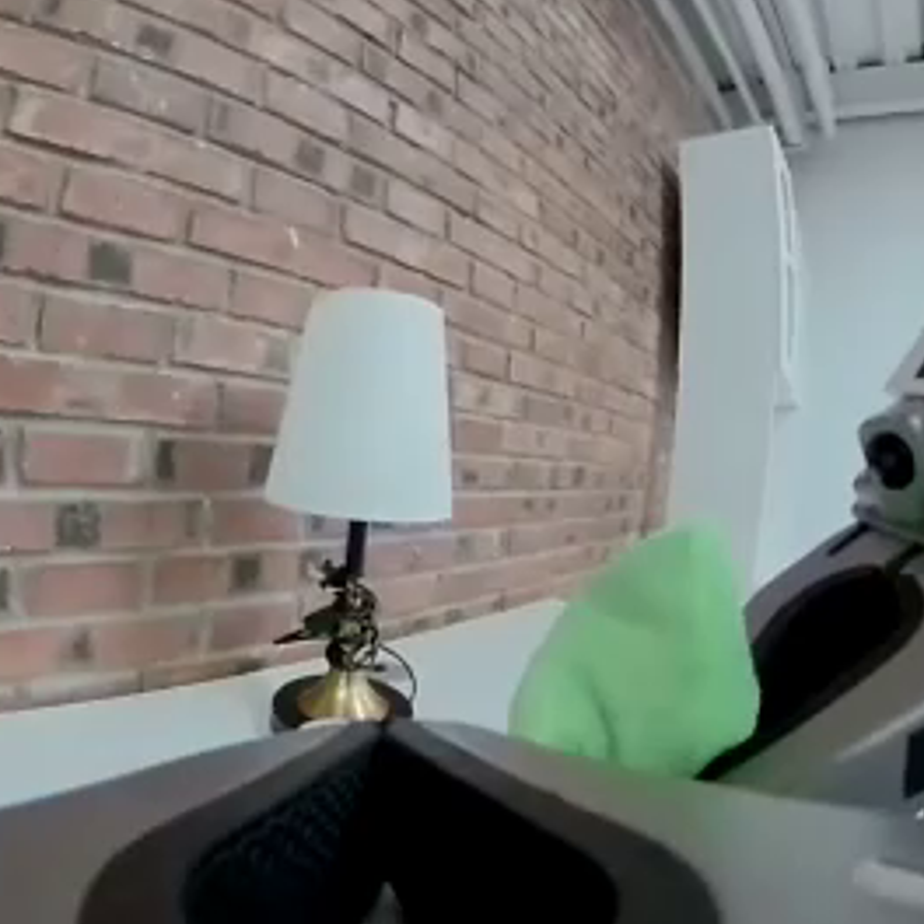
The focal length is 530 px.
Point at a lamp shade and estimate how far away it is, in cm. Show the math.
Position in the image: (369, 397)
Endpoints: (358, 292), (358, 519)
Size in pixels = 519 - 292 = 227 px
Actual size ≈ 17.4 cm
Depth = focal length * actual size / size in pixels = 530 * 17.4 / 227 = 40.6 cm
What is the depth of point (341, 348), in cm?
39.4
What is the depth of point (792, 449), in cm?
205.7
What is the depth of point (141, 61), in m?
0.41
